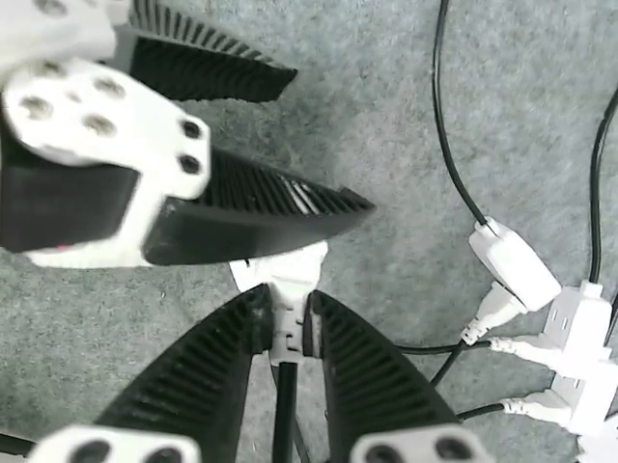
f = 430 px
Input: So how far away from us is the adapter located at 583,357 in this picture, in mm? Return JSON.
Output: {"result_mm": 254}
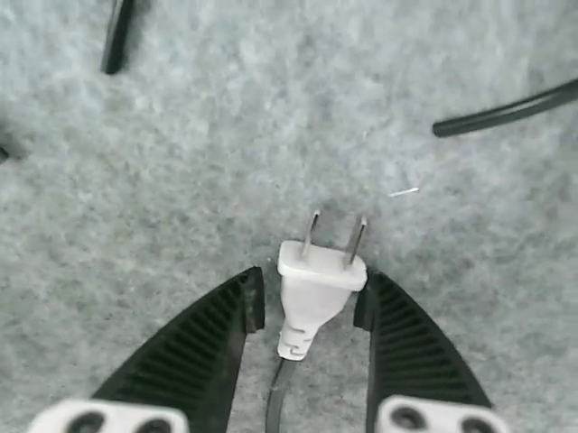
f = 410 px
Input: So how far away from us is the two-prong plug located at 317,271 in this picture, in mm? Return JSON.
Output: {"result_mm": 119}
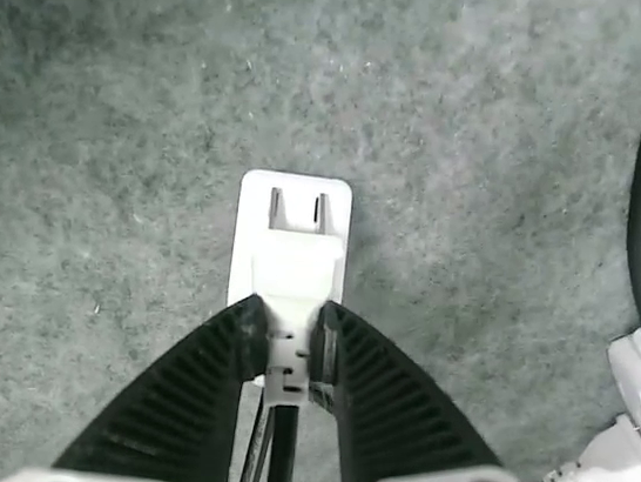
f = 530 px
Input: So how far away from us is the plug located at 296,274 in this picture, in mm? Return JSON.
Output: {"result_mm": 130}
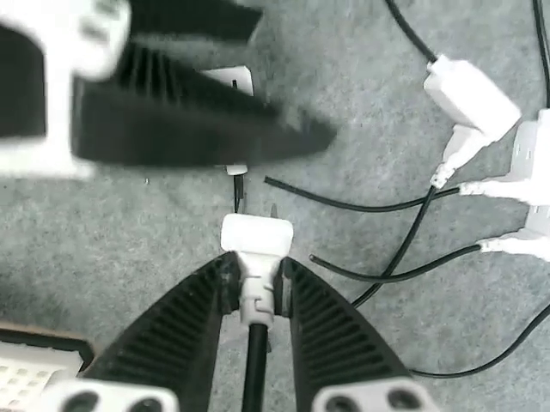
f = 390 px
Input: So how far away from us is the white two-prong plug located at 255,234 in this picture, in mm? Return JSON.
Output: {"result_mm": 132}
